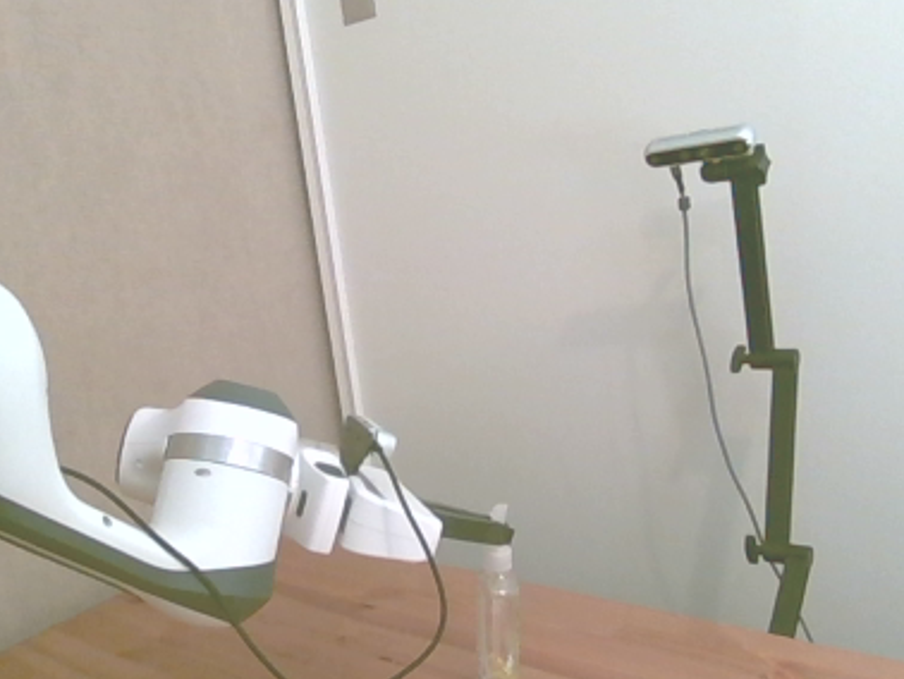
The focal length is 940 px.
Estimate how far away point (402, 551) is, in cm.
74.8
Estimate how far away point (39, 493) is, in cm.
56.0
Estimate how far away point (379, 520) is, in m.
0.742
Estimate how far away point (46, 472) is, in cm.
56.1
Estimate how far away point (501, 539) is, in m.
0.865
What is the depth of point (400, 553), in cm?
74.8
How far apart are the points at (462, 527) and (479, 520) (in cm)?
1.7
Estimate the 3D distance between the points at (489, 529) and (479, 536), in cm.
1.1
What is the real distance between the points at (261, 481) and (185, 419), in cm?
7.4
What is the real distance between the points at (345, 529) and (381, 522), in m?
0.030
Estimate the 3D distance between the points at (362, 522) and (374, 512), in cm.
1.2
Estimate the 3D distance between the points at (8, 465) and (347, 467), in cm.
33.2
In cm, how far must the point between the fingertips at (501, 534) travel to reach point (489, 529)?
2.1
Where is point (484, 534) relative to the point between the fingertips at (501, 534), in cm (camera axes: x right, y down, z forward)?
-1.7, -0.2, -1.7
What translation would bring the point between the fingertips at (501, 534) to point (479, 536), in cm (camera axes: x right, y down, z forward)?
-2.2, 0.0, -1.9
